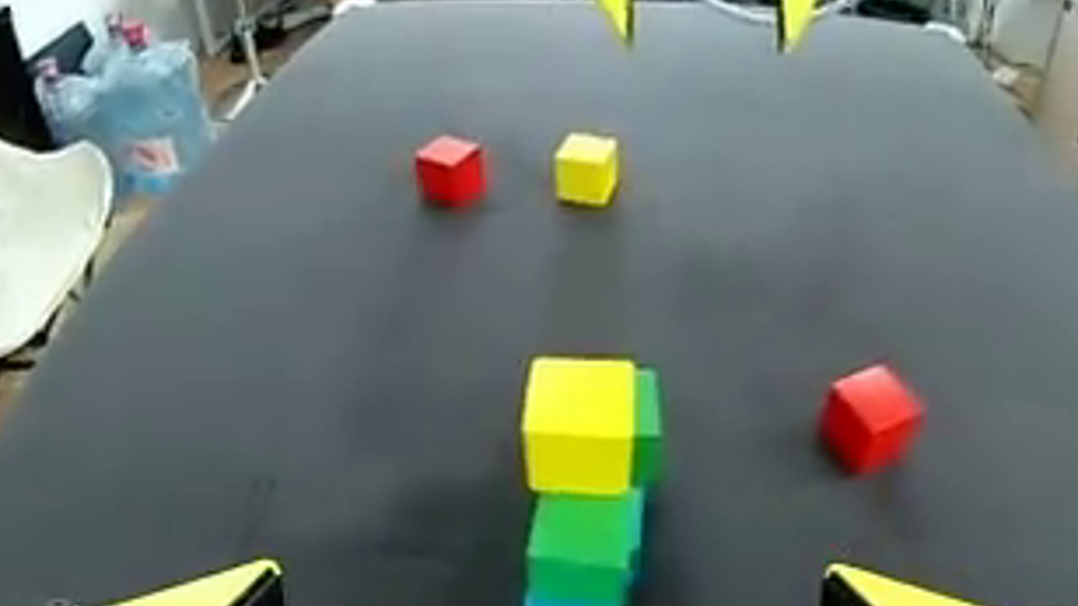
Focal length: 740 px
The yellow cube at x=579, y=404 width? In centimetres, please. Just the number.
3.2

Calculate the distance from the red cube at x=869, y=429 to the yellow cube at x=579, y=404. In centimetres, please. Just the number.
13.6

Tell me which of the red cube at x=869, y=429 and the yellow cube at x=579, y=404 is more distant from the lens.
red cube

